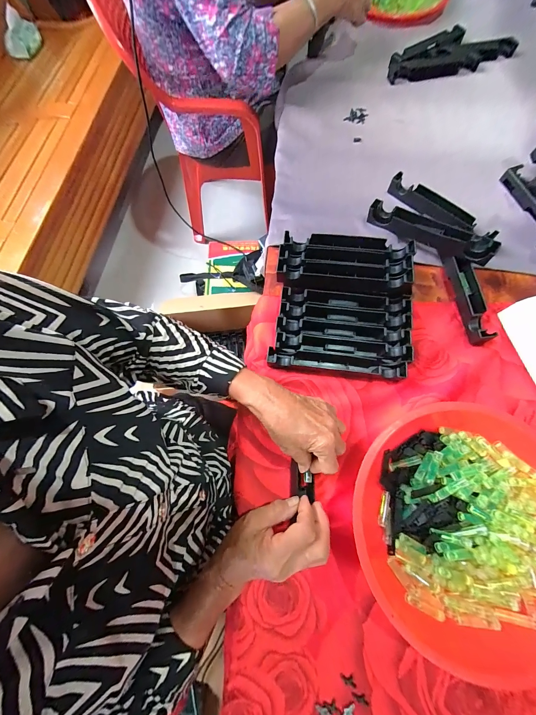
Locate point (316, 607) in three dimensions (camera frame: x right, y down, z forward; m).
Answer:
(0.059, 0.304, 0.333)

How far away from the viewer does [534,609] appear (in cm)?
28.5

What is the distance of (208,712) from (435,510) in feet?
2.246

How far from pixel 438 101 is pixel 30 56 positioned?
1726mm

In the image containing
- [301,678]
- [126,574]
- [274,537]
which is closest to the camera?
[126,574]

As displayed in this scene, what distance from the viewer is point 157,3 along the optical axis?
0.549m

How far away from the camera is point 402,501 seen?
343 millimetres

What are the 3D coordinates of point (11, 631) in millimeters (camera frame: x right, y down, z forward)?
(-117, 125, 125)

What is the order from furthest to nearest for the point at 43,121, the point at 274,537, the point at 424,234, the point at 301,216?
the point at 43,121, the point at 301,216, the point at 424,234, the point at 274,537

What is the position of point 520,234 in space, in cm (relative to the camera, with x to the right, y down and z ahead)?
(43.3, -21.2, 46.9)

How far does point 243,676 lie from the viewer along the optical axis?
0.320 m

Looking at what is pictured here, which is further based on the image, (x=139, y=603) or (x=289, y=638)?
(x=289, y=638)

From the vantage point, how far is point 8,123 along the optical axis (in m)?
1.062

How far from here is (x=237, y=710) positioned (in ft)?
1.033

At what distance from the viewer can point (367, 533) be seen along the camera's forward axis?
32.9cm

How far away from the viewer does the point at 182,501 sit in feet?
1.004

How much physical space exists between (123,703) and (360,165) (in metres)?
0.799

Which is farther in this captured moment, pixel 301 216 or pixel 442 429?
pixel 301 216

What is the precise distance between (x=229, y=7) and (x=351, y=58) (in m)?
0.324

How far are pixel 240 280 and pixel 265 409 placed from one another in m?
0.742

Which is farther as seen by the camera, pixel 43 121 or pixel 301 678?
pixel 43 121

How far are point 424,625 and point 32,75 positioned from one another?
7.242ft

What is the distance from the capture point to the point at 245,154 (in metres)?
0.794
